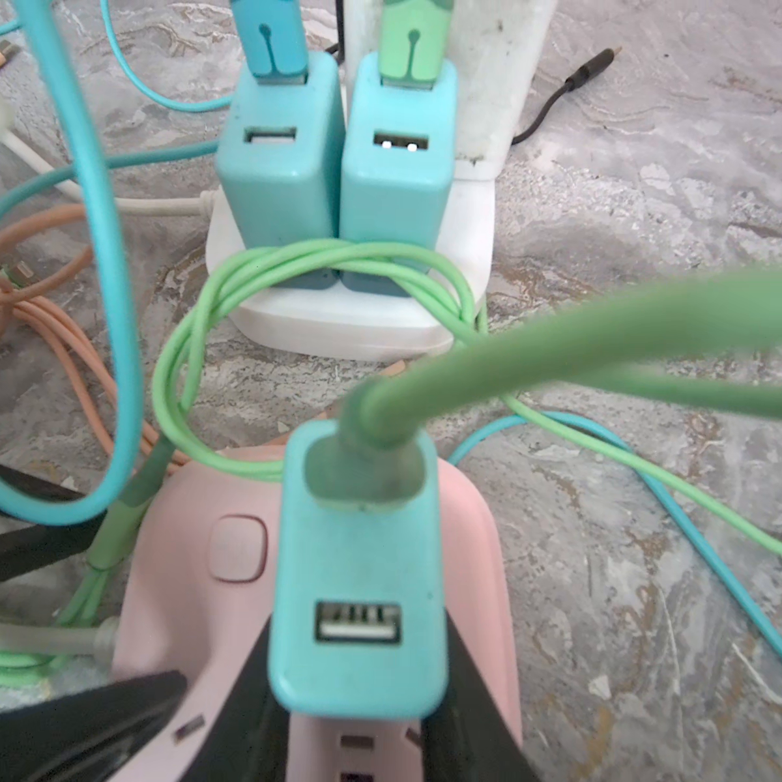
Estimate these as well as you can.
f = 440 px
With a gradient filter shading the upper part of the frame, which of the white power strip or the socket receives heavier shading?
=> The white power strip.
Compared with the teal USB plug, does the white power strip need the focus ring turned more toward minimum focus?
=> No.
